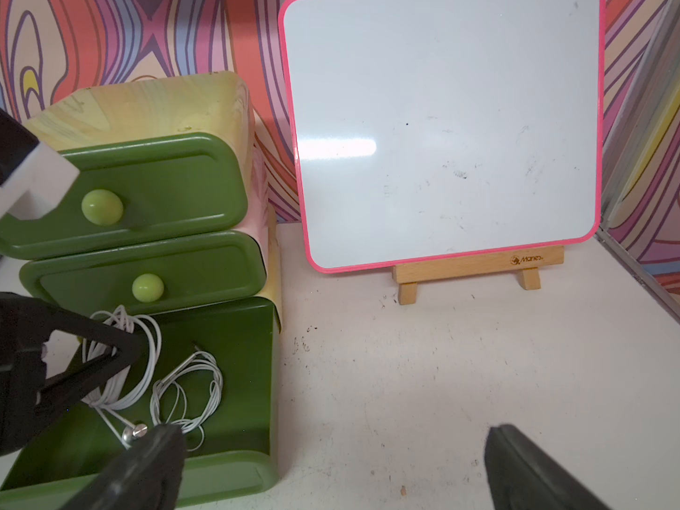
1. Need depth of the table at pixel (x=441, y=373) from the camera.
Depth: 0.320 metres.
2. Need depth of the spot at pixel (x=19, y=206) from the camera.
Depth: 0.160 metres.
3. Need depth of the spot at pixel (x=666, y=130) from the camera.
Depth: 0.421 metres.
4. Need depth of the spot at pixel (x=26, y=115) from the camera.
Depth: 0.515 metres.
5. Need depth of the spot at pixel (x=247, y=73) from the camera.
Depth: 0.476 metres.
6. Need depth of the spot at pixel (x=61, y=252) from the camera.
Depth: 0.261 metres.
